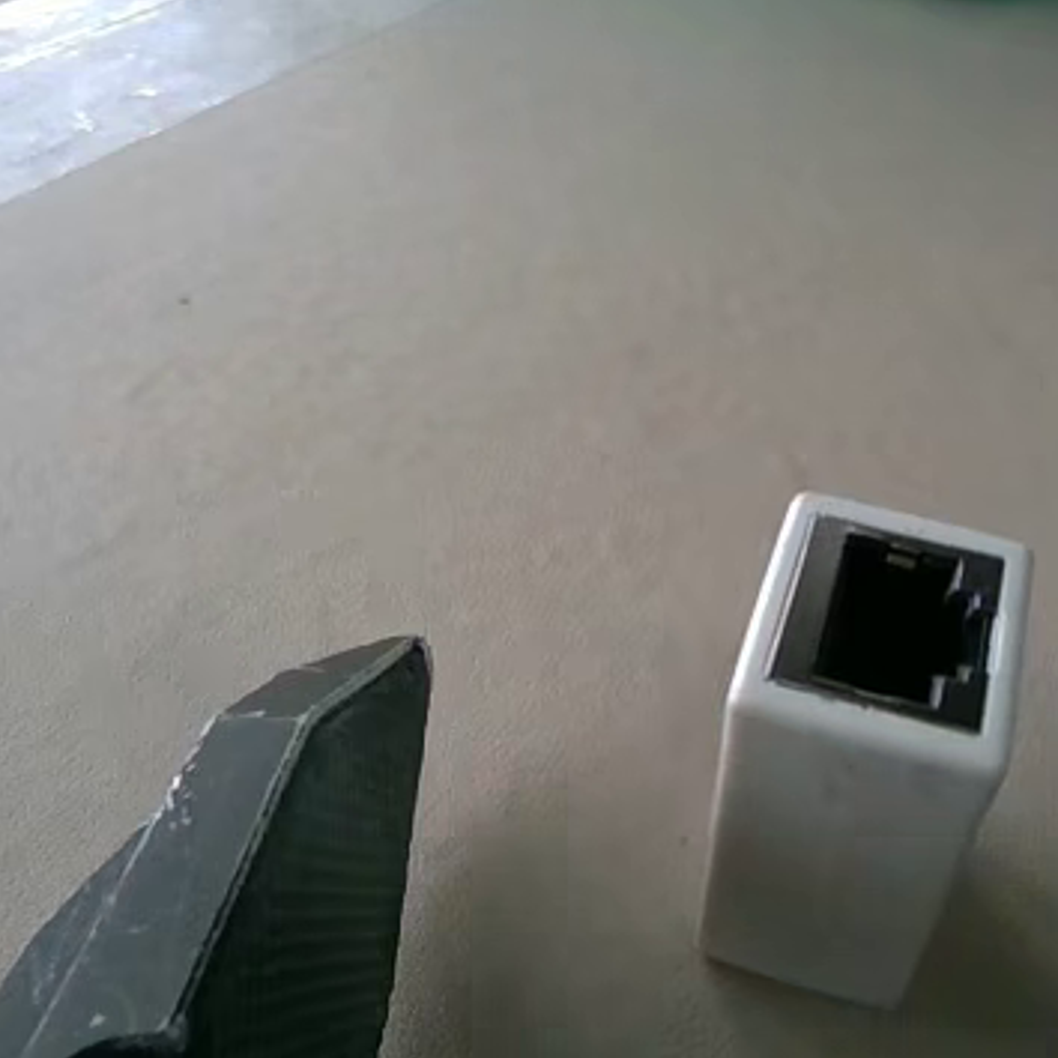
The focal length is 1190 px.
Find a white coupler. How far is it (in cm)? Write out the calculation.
Location: (871, 742)
Opposite edges: (724, 719), (1000, 788)
Apparent size = √((1000 − 724)² + (788 − 719)²) = 284 px
Real size ≈ 1.9 cm
Depth = focal length × real size ÷ apparent size = 1190 × 1.9 ÷ 284 = 8.0 cm
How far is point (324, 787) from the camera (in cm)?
7.8
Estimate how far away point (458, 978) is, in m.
0.098
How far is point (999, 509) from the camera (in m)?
0.139
